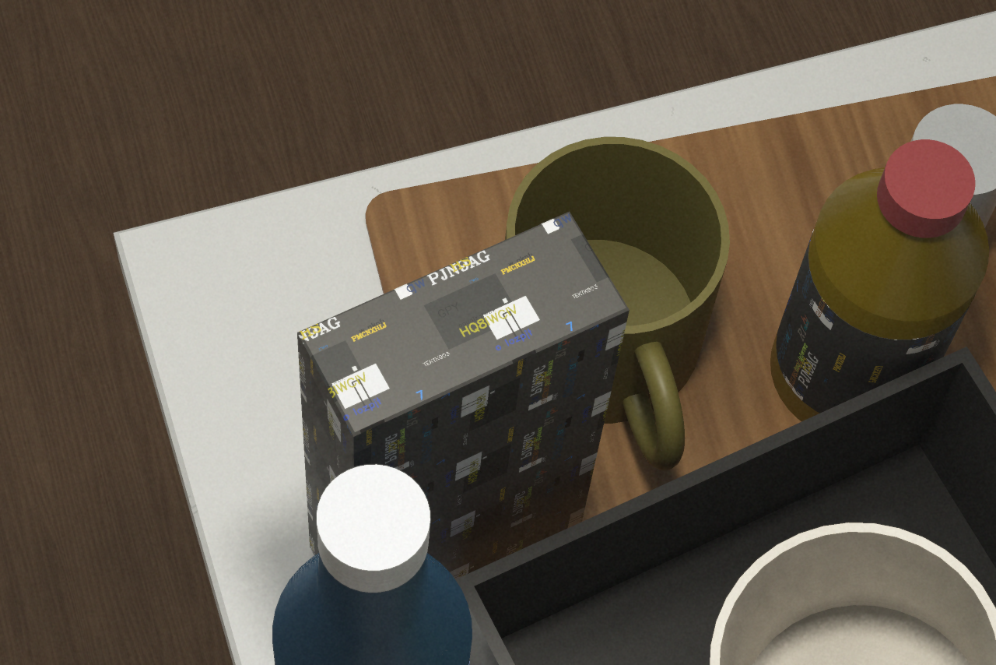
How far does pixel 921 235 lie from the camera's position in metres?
0.777

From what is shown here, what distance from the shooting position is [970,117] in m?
0.873

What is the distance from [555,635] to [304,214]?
19.8 centimetres

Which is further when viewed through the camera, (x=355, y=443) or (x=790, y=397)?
(x=790, y=397)

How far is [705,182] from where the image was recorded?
84.7 centimetres

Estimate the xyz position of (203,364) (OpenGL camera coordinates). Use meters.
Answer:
(-0.112, -0.012, -0.894)

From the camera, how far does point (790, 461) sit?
2.713ft

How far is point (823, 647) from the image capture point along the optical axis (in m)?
0.801

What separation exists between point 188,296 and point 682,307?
0.622ft

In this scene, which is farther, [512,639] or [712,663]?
[512,639]

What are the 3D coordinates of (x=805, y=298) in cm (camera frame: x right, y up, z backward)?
(10.9, 1.2, -83.4)

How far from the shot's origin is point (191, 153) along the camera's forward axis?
187.5cm

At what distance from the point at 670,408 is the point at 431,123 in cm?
110.1

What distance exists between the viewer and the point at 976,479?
2.795ft

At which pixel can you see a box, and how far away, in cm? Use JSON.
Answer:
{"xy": [472, 391], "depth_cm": 70.2}

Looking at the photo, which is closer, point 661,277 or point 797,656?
point 797,656

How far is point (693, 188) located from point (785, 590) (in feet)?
0.531

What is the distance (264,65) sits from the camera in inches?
75.37
